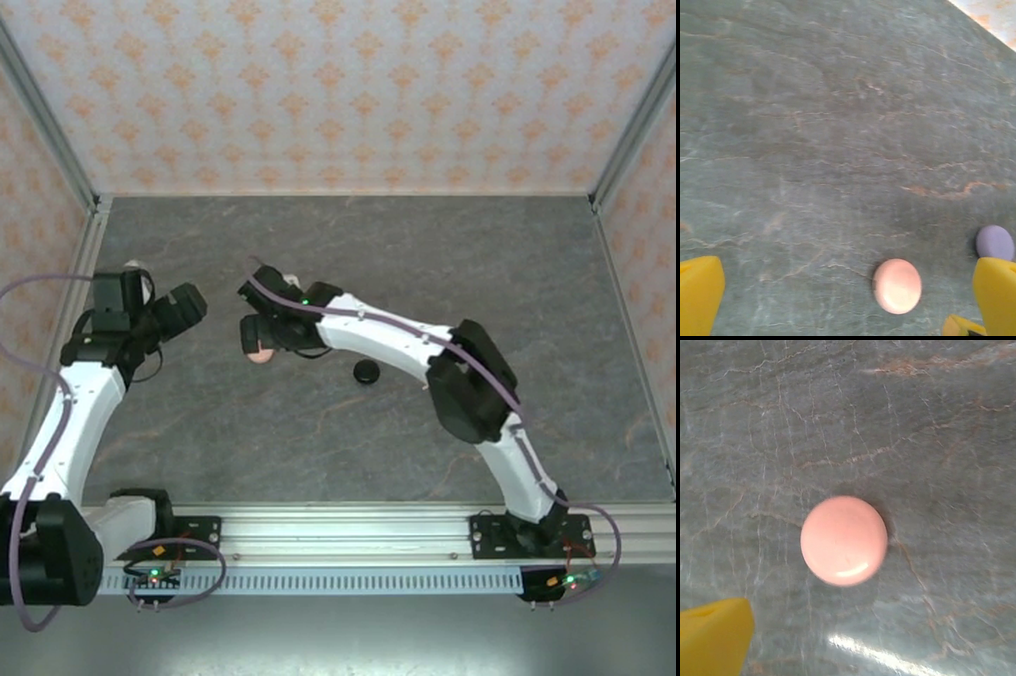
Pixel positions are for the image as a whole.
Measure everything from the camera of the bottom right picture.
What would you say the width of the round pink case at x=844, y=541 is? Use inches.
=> 1.9 inches.
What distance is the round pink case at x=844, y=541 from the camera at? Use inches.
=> 6.1 inches.
